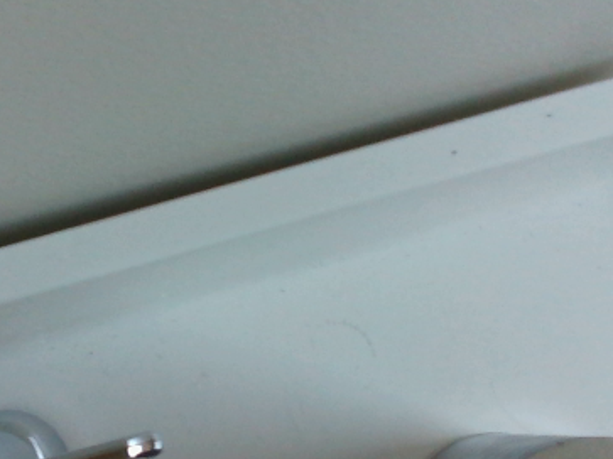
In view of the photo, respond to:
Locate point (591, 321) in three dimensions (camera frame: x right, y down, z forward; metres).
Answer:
(0.106, 0.035, 0.394)

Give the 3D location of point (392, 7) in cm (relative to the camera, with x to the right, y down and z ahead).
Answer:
(2.3, -5.9, 27.9)

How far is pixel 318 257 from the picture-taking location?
390mm

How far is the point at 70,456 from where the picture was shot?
31.0cm

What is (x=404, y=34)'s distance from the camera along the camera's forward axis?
296 millimetres

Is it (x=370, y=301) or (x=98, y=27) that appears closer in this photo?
(x=98, y=27)

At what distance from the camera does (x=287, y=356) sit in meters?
0.39

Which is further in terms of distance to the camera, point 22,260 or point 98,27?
point 22,260

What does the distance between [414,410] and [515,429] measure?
3.8cm

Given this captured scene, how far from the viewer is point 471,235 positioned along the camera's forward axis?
1.300 ft

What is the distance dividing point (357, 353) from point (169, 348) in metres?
0.07

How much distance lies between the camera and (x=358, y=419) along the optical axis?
1.257ft

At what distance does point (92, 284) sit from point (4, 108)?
0.325ft

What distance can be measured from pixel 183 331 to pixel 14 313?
6.4cm

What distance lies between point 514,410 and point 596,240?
72 millimetres

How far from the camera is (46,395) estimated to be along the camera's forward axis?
37.8 centimetres

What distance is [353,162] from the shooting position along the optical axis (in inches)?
13.74

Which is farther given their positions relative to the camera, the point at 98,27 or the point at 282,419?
the point at 282,419

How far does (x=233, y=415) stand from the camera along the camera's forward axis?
1.249 ft

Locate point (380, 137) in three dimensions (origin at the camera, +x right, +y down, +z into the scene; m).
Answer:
(0.026, -0.033, 0.367)

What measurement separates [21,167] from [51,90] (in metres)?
0.05
